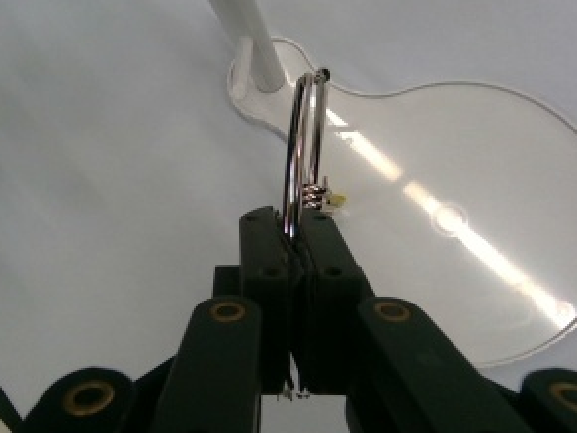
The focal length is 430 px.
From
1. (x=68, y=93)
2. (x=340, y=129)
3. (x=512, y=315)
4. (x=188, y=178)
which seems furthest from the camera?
(x=68, y=93)

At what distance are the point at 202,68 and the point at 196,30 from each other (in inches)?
1.19

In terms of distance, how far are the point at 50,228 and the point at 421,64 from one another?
11.52 inches

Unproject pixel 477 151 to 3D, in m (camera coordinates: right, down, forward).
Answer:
(0.112, -0.039, 0.269)

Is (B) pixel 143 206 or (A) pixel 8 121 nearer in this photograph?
(B) pixel 143 206

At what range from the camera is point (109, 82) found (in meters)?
0.32

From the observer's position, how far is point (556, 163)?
0.26 m

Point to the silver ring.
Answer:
(301,133)

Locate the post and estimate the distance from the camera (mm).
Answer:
(244, 30), 213 mm

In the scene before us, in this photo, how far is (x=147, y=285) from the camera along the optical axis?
0.30m

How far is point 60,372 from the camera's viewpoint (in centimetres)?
30.6

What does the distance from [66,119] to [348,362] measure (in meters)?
0.32

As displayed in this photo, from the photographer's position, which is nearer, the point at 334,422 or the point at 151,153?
the point at 334,422

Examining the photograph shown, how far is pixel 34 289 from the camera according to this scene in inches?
12.42

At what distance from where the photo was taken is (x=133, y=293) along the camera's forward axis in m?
0.30

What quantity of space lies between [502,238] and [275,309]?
0.22m

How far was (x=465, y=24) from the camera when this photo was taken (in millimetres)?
282

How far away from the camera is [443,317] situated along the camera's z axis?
0.26 metres

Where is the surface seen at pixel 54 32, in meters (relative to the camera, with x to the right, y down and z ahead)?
(-0.192, -0.151, 0.333)
